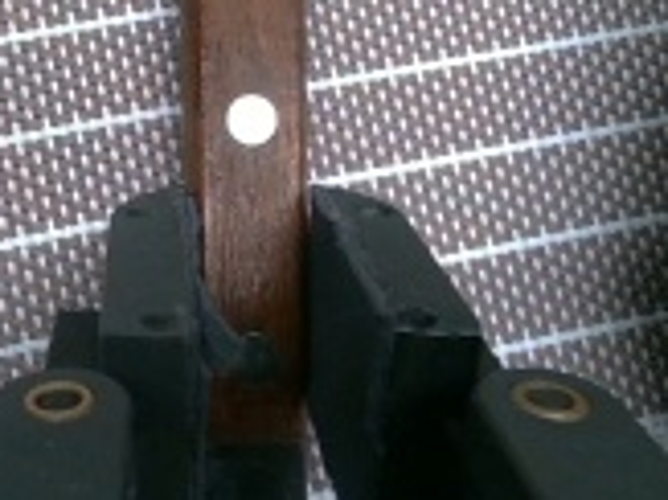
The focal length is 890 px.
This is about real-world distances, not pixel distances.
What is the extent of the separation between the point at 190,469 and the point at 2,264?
4.3 cm

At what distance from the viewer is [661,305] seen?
0.126m

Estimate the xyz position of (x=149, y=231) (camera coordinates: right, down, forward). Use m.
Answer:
(-0.018, -0.002, 0.087)

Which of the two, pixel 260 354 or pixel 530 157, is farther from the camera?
pixel 530 157

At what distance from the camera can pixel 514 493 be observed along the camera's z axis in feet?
0.225

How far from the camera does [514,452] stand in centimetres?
7.0

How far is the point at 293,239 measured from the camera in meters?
0.094

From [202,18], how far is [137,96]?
23 mm

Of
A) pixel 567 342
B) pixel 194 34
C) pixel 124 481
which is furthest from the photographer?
pixel 567 342

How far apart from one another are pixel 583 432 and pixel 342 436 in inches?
0.87

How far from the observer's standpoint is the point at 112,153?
10.9 cm

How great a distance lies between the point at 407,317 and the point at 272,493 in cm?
2.6

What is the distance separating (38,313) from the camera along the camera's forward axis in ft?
0.340

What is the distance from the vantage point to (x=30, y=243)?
0.342 feet

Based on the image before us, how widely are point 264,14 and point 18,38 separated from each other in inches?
1.39

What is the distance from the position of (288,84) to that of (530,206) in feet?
0.144

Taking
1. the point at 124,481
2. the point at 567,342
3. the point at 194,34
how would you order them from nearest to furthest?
the point at 124,481, the point at 194,34, the point at 567,342

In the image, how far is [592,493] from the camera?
0.066 m

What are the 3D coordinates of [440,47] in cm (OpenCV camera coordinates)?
(1.3, -2.7, 12.3)

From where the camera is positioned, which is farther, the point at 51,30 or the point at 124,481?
the point at 51,30

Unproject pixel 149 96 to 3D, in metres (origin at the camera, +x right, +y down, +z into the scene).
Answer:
(-0.024, -0.020, 0.111)

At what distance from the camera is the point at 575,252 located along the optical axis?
12.4cm

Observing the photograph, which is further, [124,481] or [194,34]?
[194,34]
